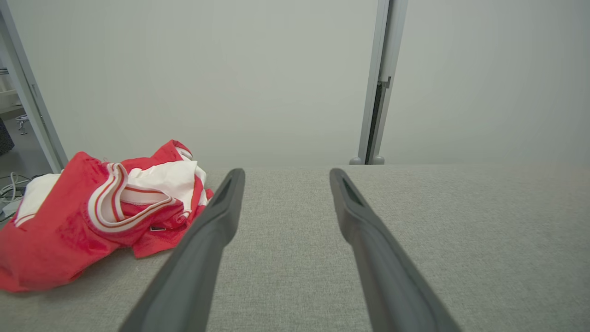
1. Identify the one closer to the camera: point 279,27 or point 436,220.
point 436,220
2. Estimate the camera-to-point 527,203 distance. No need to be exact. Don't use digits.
thirty-three centimetres
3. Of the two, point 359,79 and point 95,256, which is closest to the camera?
point 95,256
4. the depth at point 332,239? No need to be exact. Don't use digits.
twenty-seven centimetres
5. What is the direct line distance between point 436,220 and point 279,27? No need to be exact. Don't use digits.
fifty-nine centimetres
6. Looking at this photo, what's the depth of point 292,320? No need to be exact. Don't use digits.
nineteen centimetres
